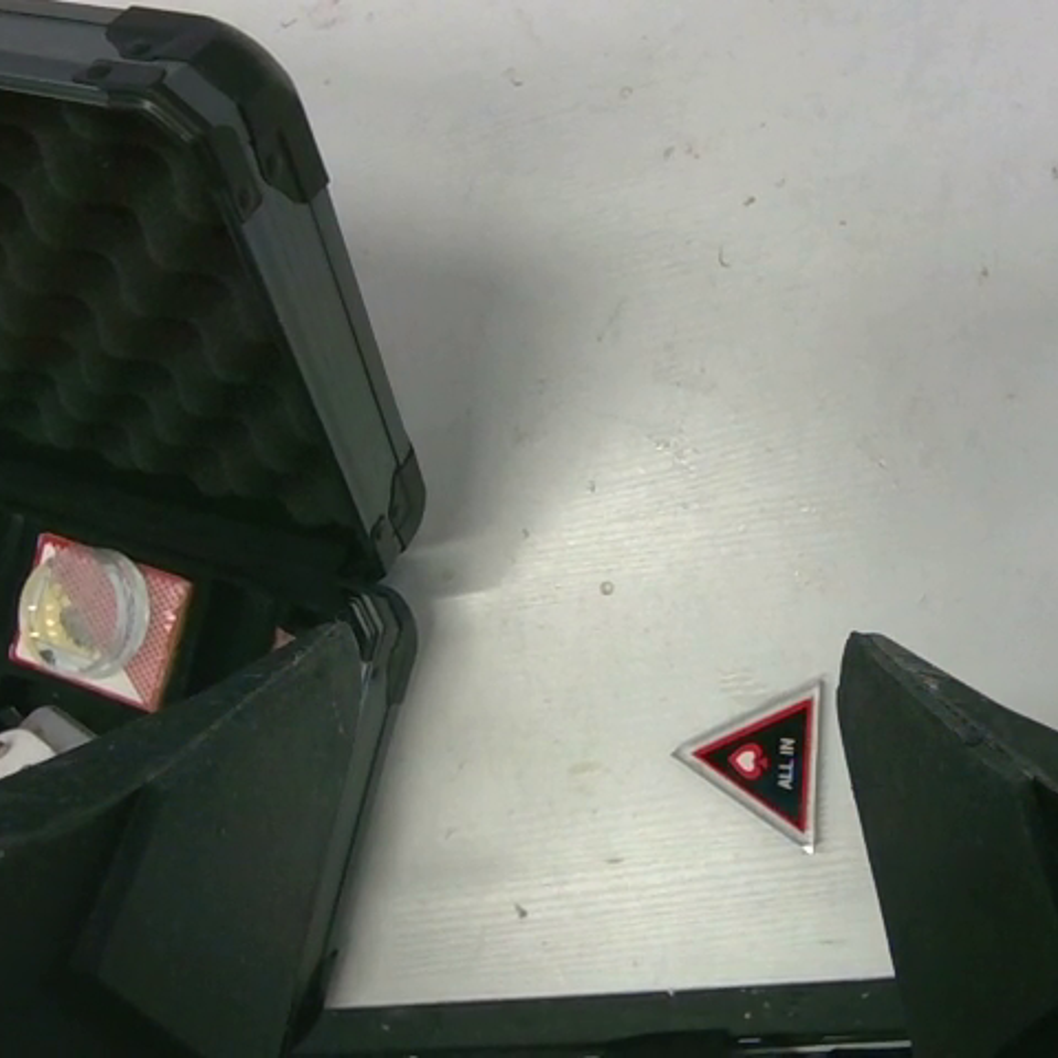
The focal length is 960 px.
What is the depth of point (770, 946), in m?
0.40
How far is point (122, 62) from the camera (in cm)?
25.1
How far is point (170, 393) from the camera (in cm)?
37.1
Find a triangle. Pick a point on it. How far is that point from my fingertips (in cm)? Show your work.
Where the fingertips would meet: at (594, 645), depth ≈ 14.9 cm
Triangle: at (754, 754), depth ≈ 40.6 cm
Forward = object depth - fingertip depth = 40.6 - 14.9 = 25.7 cm
Right of the fingertips ≈ 6.3 cm
Down from the fingertips ≈ 7.8 cm
Straight-line distance = √(forward² + right² + down²) = √(25.7² + 6.3² + 7.8²) = 27.6 cm
